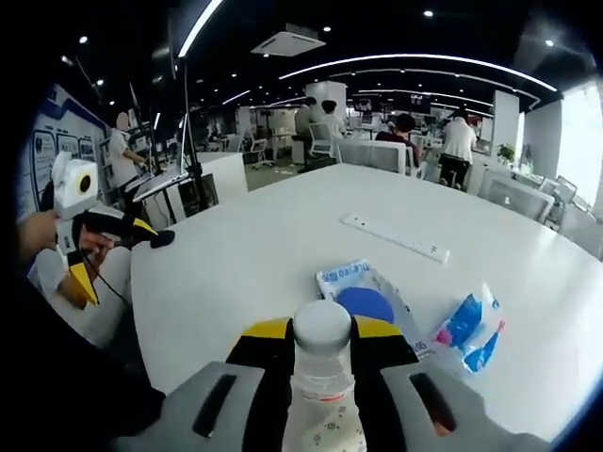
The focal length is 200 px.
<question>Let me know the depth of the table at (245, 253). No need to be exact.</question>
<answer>0.45 meters</answer>
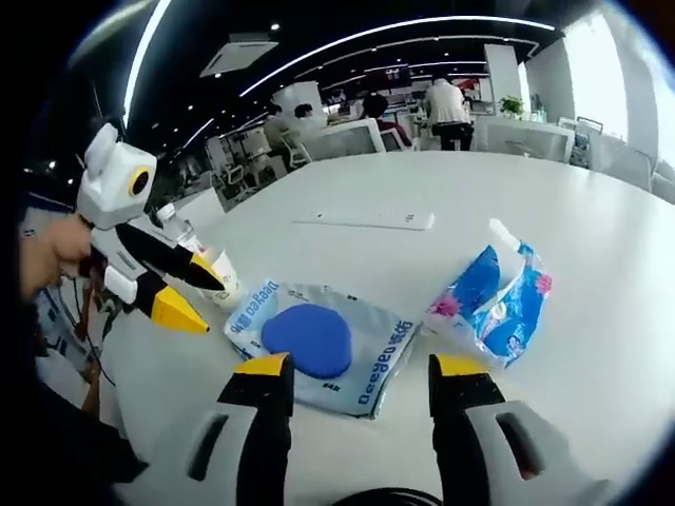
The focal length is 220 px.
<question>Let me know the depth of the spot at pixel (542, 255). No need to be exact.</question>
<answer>0.24 meters</answer>
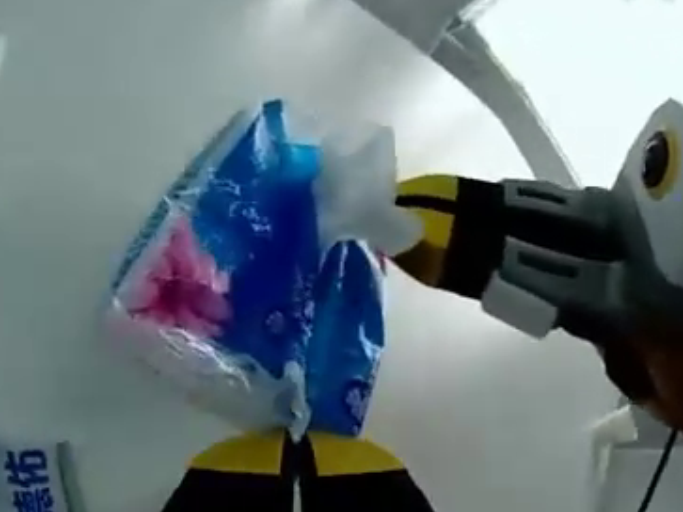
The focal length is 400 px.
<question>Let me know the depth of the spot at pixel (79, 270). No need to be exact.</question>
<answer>0.15 meters</answer>
